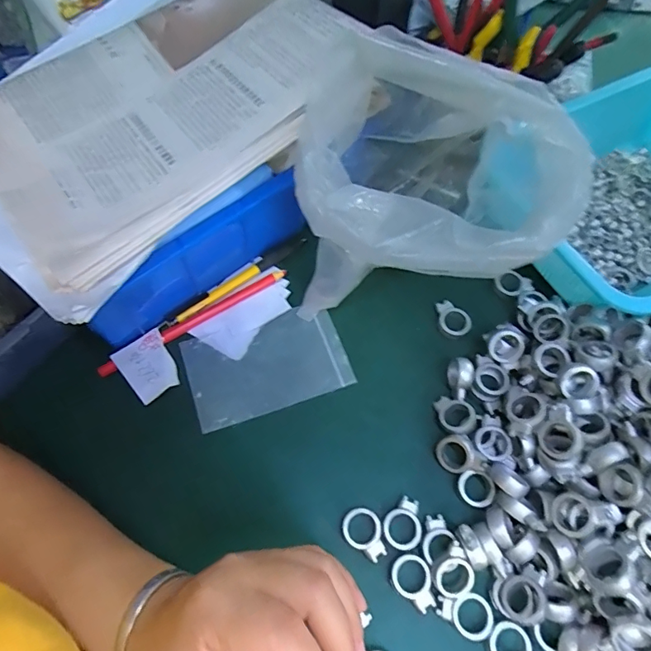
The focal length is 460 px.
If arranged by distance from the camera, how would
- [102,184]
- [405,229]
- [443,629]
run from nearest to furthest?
1. [405,229]
2. [443,629]
3. [102,184]

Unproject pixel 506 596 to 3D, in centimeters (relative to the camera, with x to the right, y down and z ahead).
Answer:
(11.5, 17.3, 29.3)

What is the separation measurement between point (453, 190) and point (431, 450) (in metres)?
0.220

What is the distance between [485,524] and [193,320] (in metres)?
0.268

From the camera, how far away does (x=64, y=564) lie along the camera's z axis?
0.247 metres

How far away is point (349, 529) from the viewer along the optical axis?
1.024 feet

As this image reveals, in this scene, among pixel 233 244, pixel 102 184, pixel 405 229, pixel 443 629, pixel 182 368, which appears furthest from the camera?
pixel 233 244

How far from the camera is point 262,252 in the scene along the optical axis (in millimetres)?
413

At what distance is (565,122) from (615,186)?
0.235 metres

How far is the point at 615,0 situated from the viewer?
562 millimetres

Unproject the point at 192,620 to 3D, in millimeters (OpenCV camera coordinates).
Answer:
(-58, 128, 199)

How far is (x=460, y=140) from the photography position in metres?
0.374

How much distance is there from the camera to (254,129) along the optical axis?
0.316 metres

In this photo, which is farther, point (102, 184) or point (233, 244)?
point (233, 244)

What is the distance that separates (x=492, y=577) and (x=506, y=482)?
0.064 meters

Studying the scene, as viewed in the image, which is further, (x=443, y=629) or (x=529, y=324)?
(x=529, y=324)

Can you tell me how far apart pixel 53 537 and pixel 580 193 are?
1.168 ft

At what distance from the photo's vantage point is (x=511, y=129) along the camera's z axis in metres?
0.271

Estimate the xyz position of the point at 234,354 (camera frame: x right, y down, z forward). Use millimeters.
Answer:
(-75, 24, 375)

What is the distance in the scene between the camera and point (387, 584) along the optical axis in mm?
301

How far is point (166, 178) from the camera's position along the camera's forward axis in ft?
1.009

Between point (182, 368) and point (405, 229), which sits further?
point (182, 368)
